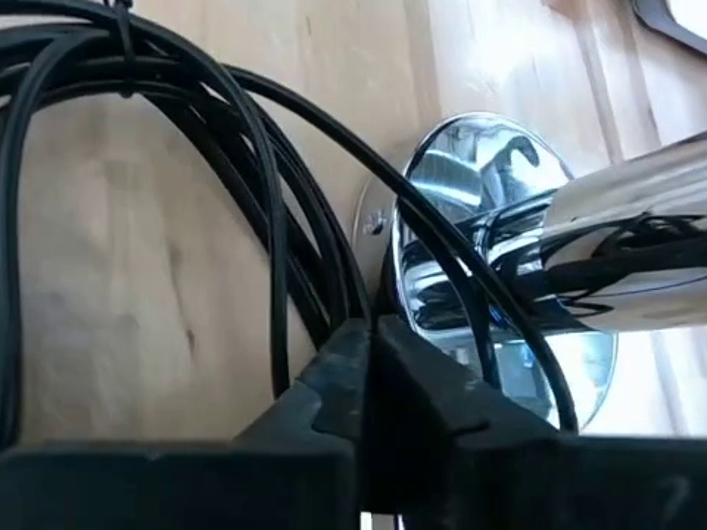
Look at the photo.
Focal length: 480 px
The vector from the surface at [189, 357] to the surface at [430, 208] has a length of 2.7 in.
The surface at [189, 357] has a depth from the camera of 4.0 in.
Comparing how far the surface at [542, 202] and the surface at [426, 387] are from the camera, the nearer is the surface at [426, 387].
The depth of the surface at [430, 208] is 4.8 in.
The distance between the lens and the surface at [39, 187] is 3.7 in.
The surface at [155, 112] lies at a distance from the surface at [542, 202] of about 3.9 in.
